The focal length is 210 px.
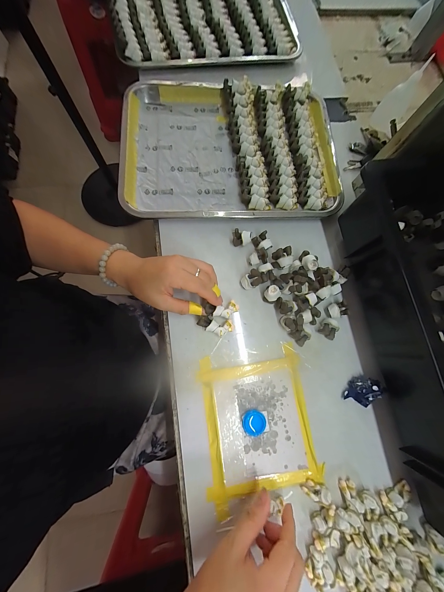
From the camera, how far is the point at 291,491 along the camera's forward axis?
0.26 meters

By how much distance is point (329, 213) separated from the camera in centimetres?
32.7

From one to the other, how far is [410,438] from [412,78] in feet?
1.80

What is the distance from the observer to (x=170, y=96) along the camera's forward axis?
371 mm

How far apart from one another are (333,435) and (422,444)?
104 millimetres

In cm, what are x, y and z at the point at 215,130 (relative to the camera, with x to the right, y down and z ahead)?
(-1.1, -29.1, 36.4)

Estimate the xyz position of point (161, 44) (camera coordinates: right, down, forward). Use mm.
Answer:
(-115, -478, 394)

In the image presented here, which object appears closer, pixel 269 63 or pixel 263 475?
pixel 263 475

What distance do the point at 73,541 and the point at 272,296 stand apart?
133.3cm

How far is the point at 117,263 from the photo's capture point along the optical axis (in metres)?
0.27

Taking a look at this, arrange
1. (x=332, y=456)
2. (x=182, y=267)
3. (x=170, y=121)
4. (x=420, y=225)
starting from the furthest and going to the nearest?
(x=170, y=121)
(x=420, y=225)
(x=332, y=456)
(x=182, y=267)

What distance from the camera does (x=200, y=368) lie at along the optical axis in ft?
0.93

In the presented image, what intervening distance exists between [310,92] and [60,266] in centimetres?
50.9

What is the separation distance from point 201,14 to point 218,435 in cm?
75.4

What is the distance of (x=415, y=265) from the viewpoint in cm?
31.2

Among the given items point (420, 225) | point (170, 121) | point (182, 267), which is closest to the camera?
point (182, 267)

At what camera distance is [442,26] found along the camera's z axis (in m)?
0.42

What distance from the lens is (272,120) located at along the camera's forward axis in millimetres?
350

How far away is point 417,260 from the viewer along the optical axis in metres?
0.31

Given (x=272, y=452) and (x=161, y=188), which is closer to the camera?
(x=272, y=452)

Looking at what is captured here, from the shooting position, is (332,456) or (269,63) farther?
(269,63)

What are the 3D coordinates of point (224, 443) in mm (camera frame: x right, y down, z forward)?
(3, 185, 261)

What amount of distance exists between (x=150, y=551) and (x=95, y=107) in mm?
2190
